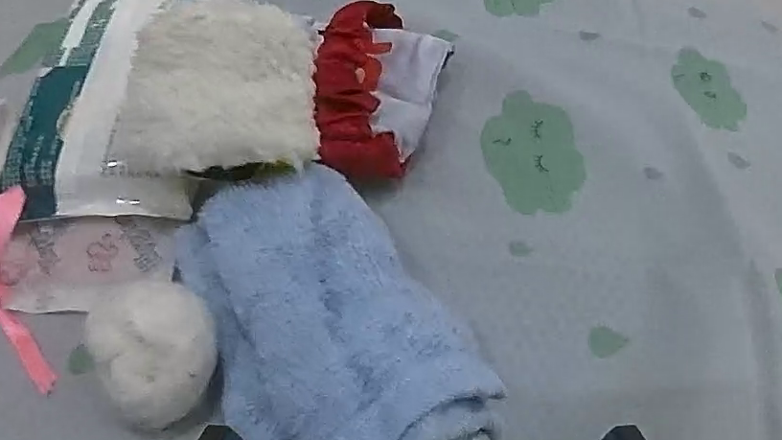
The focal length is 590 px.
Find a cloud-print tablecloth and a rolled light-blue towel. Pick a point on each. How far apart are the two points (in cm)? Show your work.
Cloud-print tablecloth: pixel (712, 300), depth ~ 19.5 cm
Rolled light-blue towel: pixel (348, 338), depth ~ 14.1 cm
Gap across the image ~ 12.3 cm
Depth gap = 19.5 - 14.1 = 5.4 cm
Distance = sqrt(gap across the image**2 + depth gap**2) = sqrt(12.3**2 + 5.4**2) = 13.4 cm
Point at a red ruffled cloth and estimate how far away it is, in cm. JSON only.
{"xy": [357, 89], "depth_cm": 21.7}
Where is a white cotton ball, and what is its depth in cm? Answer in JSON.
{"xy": [151, 358], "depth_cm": 13.9}
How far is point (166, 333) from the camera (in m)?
0.14
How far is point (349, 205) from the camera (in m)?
0.18
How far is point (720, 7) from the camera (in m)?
0.34
